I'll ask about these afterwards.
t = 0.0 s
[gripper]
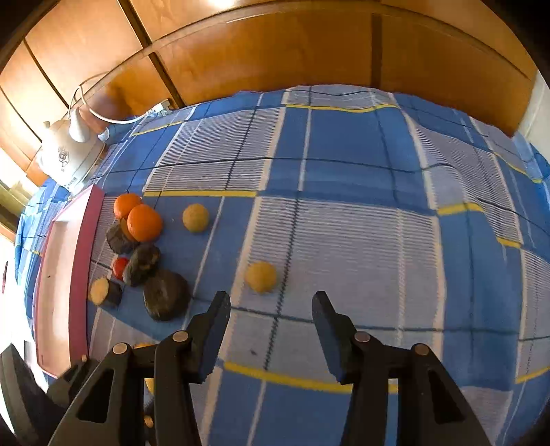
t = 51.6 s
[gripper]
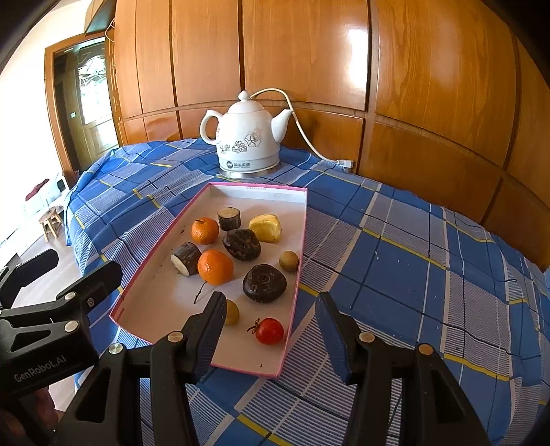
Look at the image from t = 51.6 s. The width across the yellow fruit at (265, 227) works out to 4.6 cm.
